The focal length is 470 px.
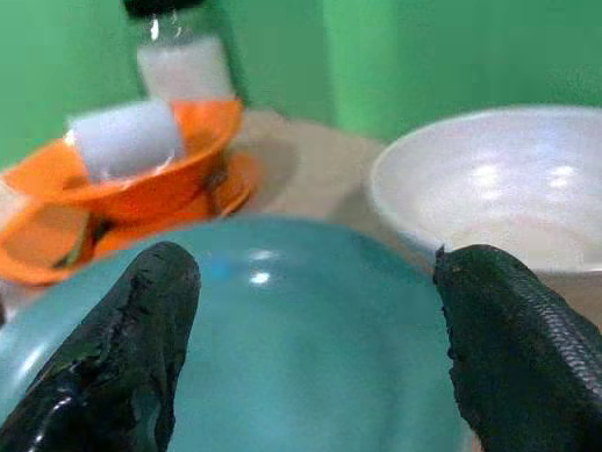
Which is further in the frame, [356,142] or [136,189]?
[356,142]

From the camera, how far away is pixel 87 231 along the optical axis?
0.354 m

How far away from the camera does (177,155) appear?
1.144ft

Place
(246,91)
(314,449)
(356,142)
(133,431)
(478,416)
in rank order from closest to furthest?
(133,431)
(478,416)
(314,449)
(356,142)
(246,91)

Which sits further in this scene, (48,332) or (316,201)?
(316,201)

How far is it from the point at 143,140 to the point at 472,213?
9.04 inches

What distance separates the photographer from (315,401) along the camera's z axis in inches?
7.76

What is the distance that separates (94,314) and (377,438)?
13.3cm

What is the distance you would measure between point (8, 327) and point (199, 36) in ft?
1.224

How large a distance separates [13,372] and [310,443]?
0.493 ft

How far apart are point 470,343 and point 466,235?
192mm

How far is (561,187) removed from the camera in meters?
0.264

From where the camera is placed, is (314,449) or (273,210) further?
(273,210)

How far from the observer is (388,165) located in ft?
0.866

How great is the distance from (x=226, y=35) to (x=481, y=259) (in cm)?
52.1

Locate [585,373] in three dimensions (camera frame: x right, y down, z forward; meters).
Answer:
(0.036, 0.019, 0.061)

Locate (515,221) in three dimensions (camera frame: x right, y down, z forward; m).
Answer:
(0.121, -0.003, 0.269)

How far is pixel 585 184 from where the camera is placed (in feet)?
0.842

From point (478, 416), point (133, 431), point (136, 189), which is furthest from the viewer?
point (136, 189)

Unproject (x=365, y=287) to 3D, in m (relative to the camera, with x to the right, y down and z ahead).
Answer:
(0.031, 0.030, 0.229)

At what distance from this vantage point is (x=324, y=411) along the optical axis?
0.191 meters

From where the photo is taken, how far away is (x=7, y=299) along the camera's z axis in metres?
0.301

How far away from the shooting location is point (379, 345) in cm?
20.3
